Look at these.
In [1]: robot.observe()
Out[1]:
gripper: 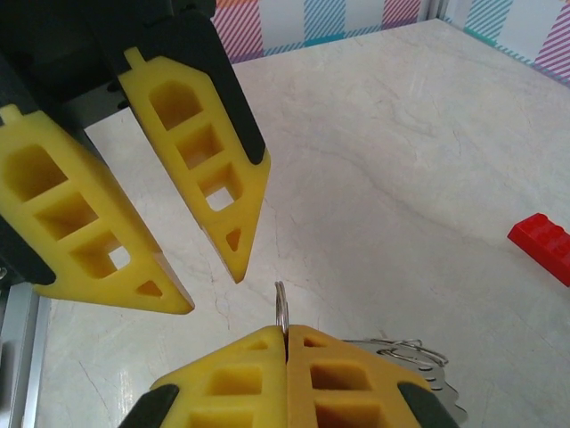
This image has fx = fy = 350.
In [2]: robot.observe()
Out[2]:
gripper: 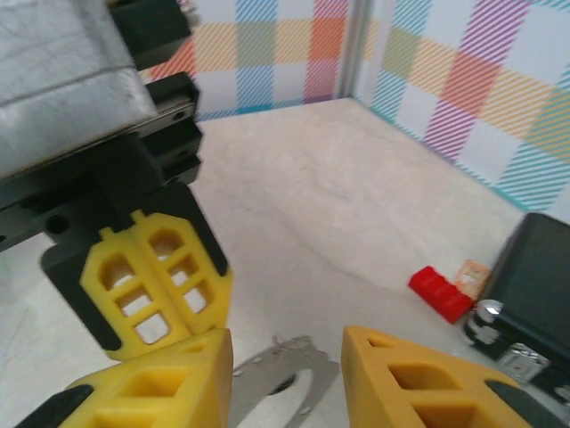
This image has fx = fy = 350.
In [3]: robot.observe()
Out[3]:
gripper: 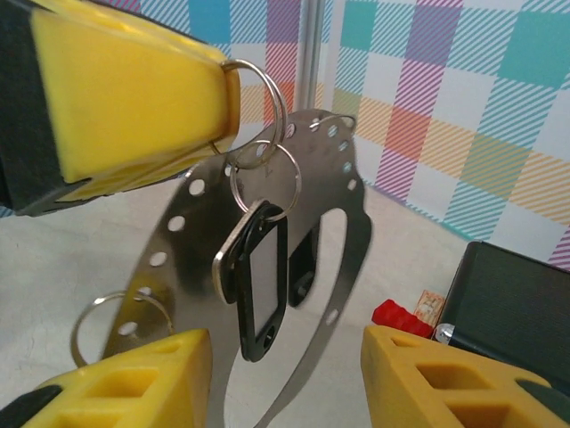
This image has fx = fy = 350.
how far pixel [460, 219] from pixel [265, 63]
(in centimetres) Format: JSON {"value_cm": 52.8}
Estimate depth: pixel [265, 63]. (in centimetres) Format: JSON {"value_cm": 79.1}
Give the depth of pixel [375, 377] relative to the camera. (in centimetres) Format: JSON {"value_cm": 8.5}
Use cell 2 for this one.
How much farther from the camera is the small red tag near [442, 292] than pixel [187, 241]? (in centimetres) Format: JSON {"value_cm": 26.4}
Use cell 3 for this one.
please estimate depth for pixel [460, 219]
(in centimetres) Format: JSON {"value_cm": 63.8}
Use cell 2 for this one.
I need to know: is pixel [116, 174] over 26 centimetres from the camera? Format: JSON {"value": false}
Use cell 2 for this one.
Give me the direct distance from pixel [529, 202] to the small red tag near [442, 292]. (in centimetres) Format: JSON {"value_cm": 30.7}
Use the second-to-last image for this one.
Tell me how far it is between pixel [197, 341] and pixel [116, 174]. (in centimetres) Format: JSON {"value_cm": 6.2}
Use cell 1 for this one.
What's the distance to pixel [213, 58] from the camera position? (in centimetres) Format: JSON {"value_cm": 8.8}
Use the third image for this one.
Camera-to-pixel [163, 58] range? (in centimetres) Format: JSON {"value_cm": 7.1}
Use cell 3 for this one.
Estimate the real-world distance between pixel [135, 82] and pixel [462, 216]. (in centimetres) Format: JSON {"value_cm": 66.8}
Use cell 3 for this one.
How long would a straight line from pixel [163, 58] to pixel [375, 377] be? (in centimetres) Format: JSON {"value_cm": 8.7}
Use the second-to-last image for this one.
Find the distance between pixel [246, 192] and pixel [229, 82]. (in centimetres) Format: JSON {"value_cm": 32.3}
